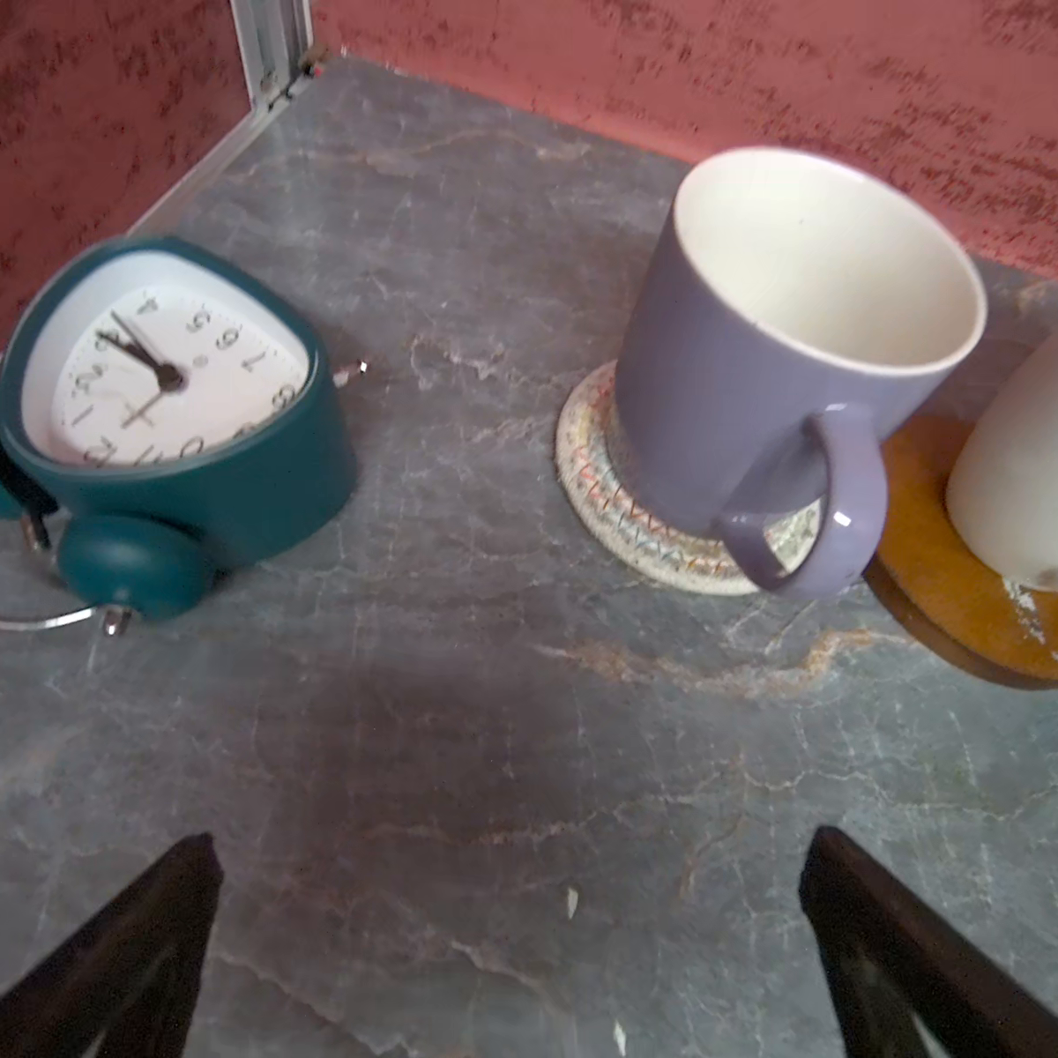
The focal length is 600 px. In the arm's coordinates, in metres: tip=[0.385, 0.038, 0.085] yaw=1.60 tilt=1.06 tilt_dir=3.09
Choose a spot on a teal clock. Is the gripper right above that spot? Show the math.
Teal clock: pixel (155, 416)
Where the gripper would land: (471, 893)
Error right in the picture ≈ -0.095 m
Error up in the picture ≈ 0.105 m
Picture right, in the arm's axes = (cos(yaw), sin(yaw)) = (cos(1.60), sin(1.60)) = (-0.029, 1.000)
Picture up, in the arm's axes = (-sin(yaw), cos(yaw)) = (-1.000, -0.029)
Move = error right × picture right + error up × picture up = -0.095 × (-0.029, 1.000) + 0.105 × (-1.000, -0.029) = (-0.102, -0.098) m
Goal = tip + move = (0.385, 0.038) + (-0.102, -0.098) = (0.283, -0.060) m
Distance to move = √((-0.102)² + (-0.098)²) = 0.141 m
Lined up (within 0.02 m)? 0.141 ≥ 0.02, so no
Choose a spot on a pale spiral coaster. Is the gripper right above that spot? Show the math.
Pale spiral coaster: pixel (689, 563)
Where the gripper would land: (471, 893)
Error right in the picture ≈ 0.073 m
Error up in the picture ≈ 0.093 m
Picture right, in the arm's axes = (cos(yaw), sin(yaw)) = (cos(1.60), sin(1.60)) = (-0.029, 1.000)
Picture up, in the arm's axes = (-sin(yaw), cos(yaw)) = (-1.000, -0.029)
Move = error right × picture right + error up × picture up = 0.073 × (-0.029, 1.000) + 0.093 × (-1.000, -0.029) = (-0.095, 0.070) m
Goal = tip + move = (0.385, 0.038) + (-0.095, 0.070) = (0.290, 0.108) m
Distance to move = √((-0.095)² + 0.070²) = 0.118 m
Lined up (within 0.02 m)? 0.118 ≥ 0.02, so no
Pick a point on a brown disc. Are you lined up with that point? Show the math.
Brown disc: pixel (1024, 637)
Where the gripper would land: (471, 893)
Error right in the picture ≈ 0.189 m
Error up in the picture ≈ 0.072 m
Picture right, in the arm's axes = (cos(yaw), sin(yaw)) = (cos(1.60), sin(1.60)) = (-0.029, 1.000)
Picture up, in the arm's axes = (-sin(yaw), cos(yaw)) = (-1.000, -0.029)
Move = error right × picture right + error up × picture up = 0.189 × (-0.029, 1.000) + 0.072 × (-1.000, -0.029) = (-0.077, 0.187) m
Goal = tip + move = (0.385, 0.038) + (-0.077, 0.187) = (0.308, 0.225) m
Distance to move = √((-0.077)² + 0.187²) = 0.202 m
Lined up (within 0.02 m)? 0.202 ≥ 0.02, so no
